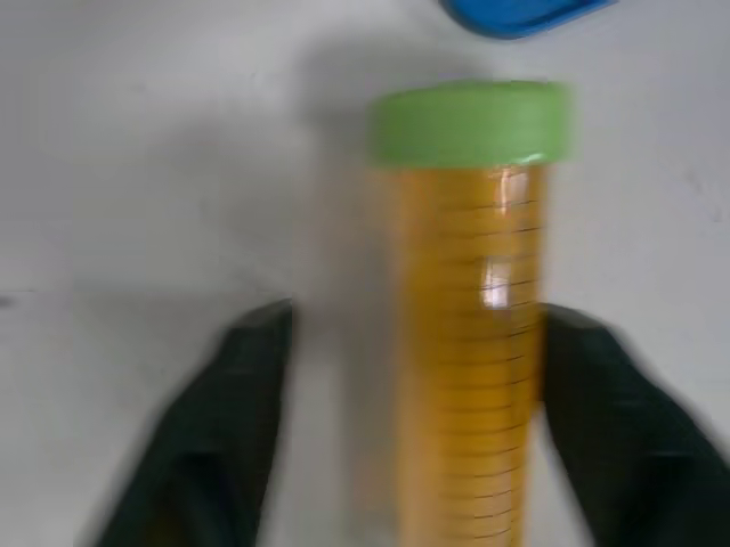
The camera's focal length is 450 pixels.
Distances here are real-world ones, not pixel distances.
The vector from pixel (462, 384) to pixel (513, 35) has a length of seven centimetres.
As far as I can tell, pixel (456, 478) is nine centimetres from the camera.
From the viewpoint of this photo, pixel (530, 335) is eight centimetres away.
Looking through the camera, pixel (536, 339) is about nine centimetres away.
